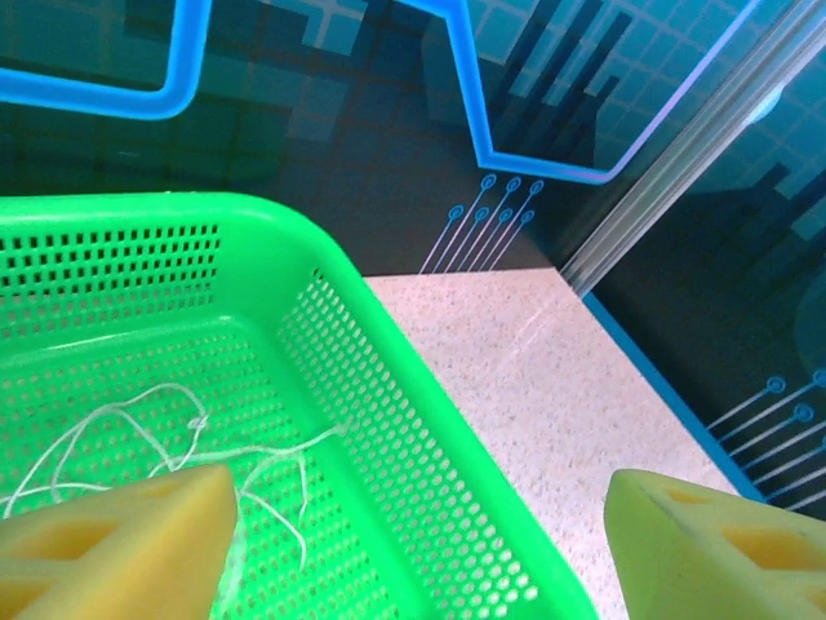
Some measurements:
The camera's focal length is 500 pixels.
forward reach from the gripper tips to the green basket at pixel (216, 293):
0.268 meters
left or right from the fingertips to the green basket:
left
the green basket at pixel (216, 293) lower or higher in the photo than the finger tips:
higher
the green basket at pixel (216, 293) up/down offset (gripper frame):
down: 0.087 meters
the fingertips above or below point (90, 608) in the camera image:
above
